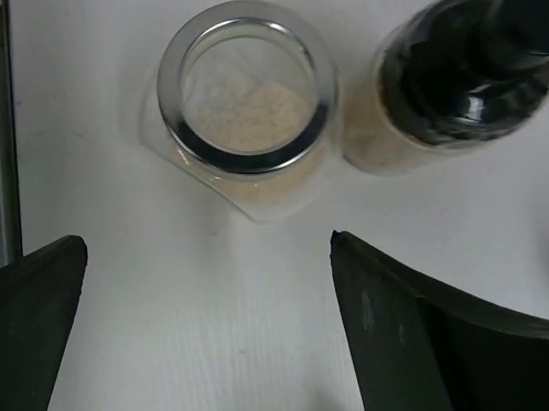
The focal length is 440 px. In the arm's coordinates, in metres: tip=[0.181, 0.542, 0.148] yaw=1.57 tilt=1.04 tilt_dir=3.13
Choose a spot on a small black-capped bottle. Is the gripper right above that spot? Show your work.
Small black-capped bottle: at (464, 74)
Going straight down, the gripper lands at: (211, 249)
Error right in the image: about 0.090 m
Error up in the image: about 0.057 m
Image right, in the arm's axes = (cos(yaw), sin(yaw)) = (cos(1.57), sin(1.57)) = (0.001, 1.000)
Image up, in the arm's axes = (-sin(yaw), cos(yaw)) = (-1.000, 0.001)
Move = error right * image right + error up * image up = 0.090 * (0.001, 1.000) + 0.057 * (-1.000, 0.001) = (-0.057, 0.090) m
Target = tip + move = (0.181, 0.542) + (-0.057, 0.090) = (0.124, 0.632) m
Length of the move = sqrt((-0.057)^2 + 0.090^2) = 0.107 m
Lined up (within 0.02 m)? 0.107 >= 0.02, so no
